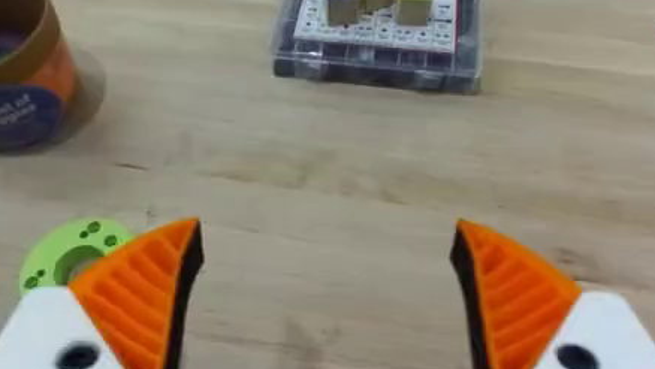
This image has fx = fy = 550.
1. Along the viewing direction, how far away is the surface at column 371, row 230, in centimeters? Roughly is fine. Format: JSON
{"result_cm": 47}
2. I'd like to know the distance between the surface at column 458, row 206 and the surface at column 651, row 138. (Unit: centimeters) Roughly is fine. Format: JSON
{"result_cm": 19}
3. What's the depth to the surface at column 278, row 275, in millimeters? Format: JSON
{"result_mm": 463}
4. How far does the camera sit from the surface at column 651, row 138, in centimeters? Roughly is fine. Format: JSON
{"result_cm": 50}
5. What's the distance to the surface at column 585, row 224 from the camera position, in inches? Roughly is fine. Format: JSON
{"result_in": 19}
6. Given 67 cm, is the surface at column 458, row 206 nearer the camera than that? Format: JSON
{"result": true}
